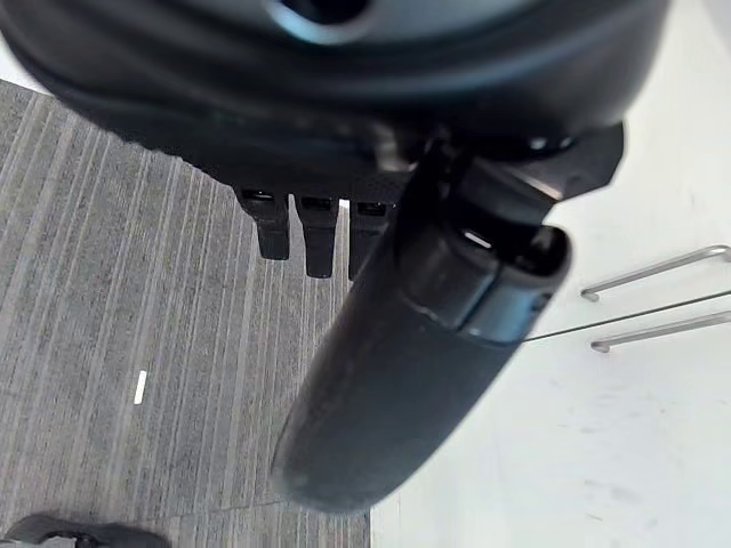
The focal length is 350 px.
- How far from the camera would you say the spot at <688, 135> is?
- 0.359 metres.
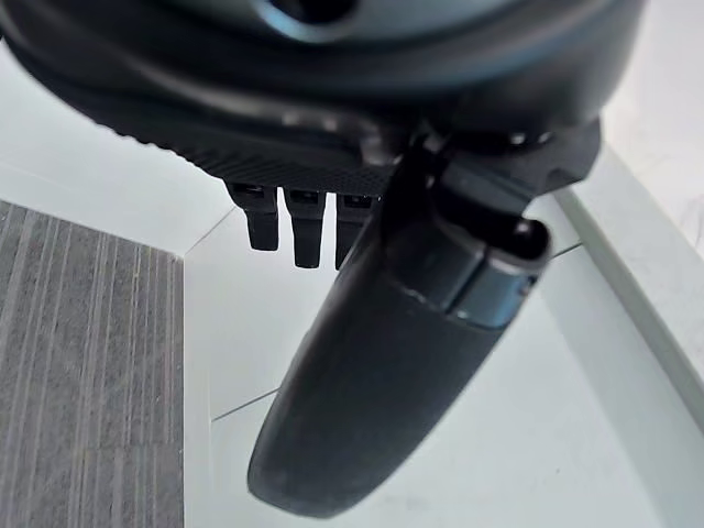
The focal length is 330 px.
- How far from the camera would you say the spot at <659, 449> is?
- 0.225 metres.
